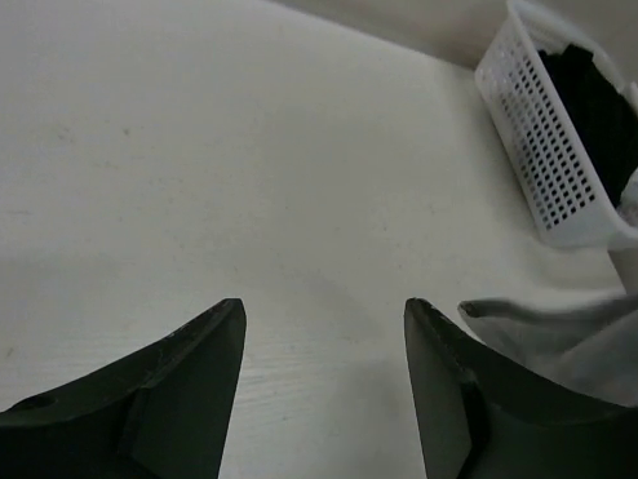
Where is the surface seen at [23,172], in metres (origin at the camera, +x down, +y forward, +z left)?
(-0.042, 0.325, 0.187)

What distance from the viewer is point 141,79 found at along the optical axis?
0.406 m

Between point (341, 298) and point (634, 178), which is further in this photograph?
point (634, 178)

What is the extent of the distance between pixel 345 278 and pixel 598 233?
0.310 meters

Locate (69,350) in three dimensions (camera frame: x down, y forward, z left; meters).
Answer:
(0.064, 0.291, 0.144)

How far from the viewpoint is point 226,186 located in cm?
40.1

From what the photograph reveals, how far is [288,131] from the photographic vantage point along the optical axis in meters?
0.466

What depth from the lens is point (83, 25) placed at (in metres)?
0.401

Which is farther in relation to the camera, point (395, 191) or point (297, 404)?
point (395, 191)

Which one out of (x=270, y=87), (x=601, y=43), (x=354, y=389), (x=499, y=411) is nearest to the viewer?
(x=499, y=411)

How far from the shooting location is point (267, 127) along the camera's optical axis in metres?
0.455

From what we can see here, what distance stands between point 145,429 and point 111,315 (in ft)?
0.838

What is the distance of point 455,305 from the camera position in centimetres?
47.7

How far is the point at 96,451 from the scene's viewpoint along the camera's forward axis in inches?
2.50

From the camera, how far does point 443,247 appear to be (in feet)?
1.665

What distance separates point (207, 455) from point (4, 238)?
0.253 m

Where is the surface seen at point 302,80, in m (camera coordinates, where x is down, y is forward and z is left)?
(-0.159, 0.511, 0.016)

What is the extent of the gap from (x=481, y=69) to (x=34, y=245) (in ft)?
1.977

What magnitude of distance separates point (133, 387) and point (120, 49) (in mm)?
392

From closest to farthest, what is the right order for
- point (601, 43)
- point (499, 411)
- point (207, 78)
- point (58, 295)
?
1. point (499, 411)
2. point (58, 295)
3. point (207, 78)
4. point (601, 43)

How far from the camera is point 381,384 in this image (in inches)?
15.42

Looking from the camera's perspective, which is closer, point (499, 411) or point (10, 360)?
point (499, 411)

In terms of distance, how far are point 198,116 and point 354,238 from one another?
166 mm
